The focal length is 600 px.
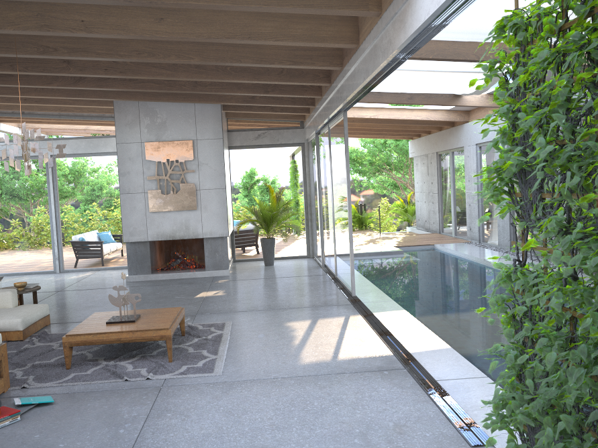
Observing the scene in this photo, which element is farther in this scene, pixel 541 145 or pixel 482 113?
pixel 482 113

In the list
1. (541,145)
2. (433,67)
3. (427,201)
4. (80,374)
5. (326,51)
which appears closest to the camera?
(541,145)

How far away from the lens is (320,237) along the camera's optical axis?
39.7ft

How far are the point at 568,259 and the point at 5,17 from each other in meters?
6.03

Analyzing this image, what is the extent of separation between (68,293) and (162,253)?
2.97 m

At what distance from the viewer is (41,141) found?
1331 centimetres

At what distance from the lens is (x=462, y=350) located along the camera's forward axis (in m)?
6.00

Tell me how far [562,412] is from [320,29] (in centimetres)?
490

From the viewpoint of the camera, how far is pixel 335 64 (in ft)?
24.6

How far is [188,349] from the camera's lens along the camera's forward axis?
631 cm

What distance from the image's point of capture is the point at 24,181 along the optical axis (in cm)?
1339

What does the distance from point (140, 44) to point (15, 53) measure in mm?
1514

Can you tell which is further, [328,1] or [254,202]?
[254,202]

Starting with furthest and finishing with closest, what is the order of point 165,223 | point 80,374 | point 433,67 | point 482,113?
point 482,113, point 165,223, point 433,67, point 80,374

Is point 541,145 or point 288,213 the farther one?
point 288,213

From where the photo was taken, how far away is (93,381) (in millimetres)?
5359

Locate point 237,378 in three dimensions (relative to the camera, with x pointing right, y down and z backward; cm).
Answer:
(-54, 137, -527)

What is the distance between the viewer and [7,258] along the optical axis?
13.5m

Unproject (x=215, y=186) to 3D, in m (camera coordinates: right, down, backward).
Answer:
(-1.63, -0.74, -11.57)

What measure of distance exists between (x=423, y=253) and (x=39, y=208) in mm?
8925

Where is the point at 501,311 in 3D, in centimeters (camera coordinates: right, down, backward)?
(94, 41, -277)

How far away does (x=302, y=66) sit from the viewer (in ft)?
24.5

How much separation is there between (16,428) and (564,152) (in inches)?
163
